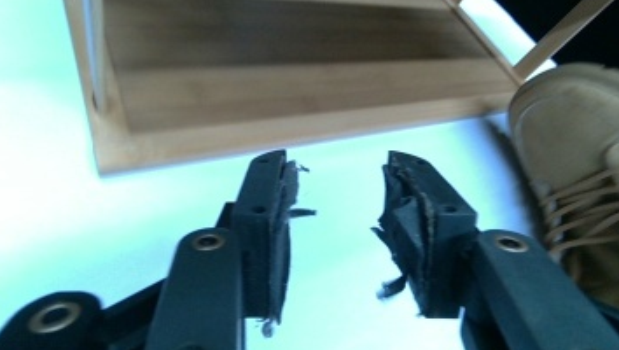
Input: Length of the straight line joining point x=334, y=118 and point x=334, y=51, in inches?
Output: About 3.4 inches.
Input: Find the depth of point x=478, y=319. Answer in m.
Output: Depth: 0.074 meters.
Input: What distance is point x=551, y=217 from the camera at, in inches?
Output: That's 12.2 inches.
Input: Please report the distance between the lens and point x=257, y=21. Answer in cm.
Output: Point x=257, y=21 sits about 33.0 centimeters away.
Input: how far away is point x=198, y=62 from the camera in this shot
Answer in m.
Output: About 0.277 meters from the camera.
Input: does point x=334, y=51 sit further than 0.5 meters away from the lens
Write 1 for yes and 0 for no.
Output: 0
